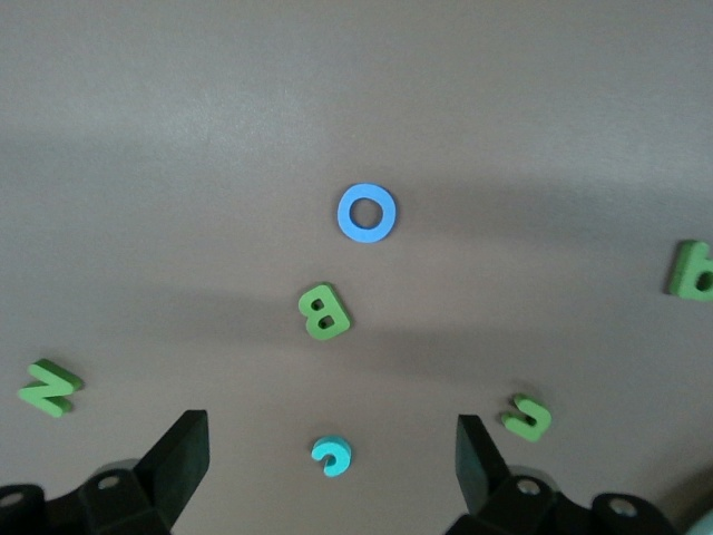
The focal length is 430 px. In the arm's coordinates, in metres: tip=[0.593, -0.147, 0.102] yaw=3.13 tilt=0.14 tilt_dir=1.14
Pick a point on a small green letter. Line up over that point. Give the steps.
Small green letter: at (328, 320)
Spot straight below the gripper: (352, 338)
Offset right in the image ≈ -0.014 m
Offset up in the image ≈ 0.012 m
Image right, in the arm's axes = (cos(yaw), sin(yaw)) = (cos(3.13), sin(3.13)) = (-1.000, 0.012)
Image up, in the arm's axes = (-sin(yaw), cos(yaw)) = (-0.012, -1.000)
Move = offset right × image right + offset up × image up = -0.014 × (-1.000, 0.012) + 0.012 × (-0.012, -1.000) = (0.014, -0.012) m
Goal = tip + move = (0.593, -0.147) + (0.014, -0.012) = (0.607, -0.159) m
Distance to move = √(0.014² + (-0.012)²) = 0.018 m
Lined up before the move (within 0.02 m)? 0.018 < 0.02, so yes
